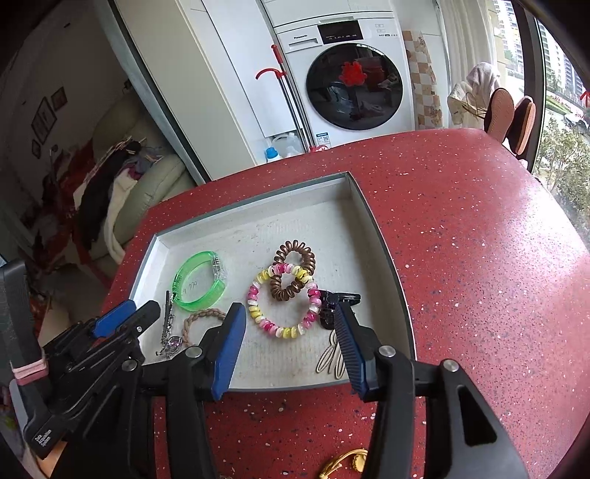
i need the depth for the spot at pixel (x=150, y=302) 18.4 cm.
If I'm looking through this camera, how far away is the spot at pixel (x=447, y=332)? 13.8 cm.
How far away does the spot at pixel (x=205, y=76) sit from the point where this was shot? 64.7 cm.
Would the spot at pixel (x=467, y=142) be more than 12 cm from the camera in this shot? Yep.
